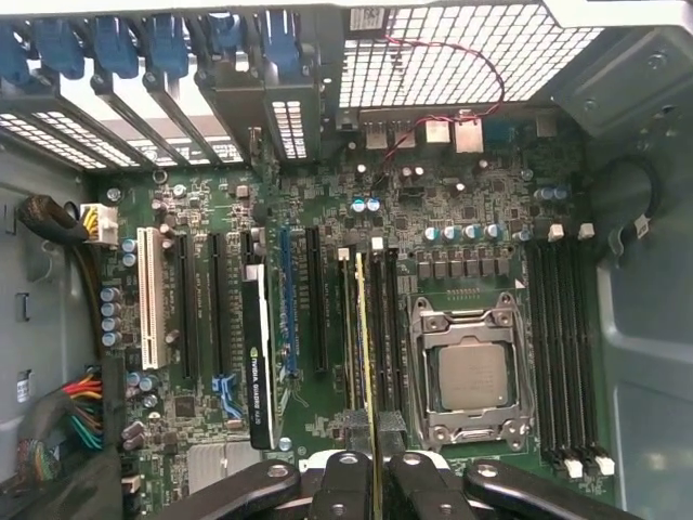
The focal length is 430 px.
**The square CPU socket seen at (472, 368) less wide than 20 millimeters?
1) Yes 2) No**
2

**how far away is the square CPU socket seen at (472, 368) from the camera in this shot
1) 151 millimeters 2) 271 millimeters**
2

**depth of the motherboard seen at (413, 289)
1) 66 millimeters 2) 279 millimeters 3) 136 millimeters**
2

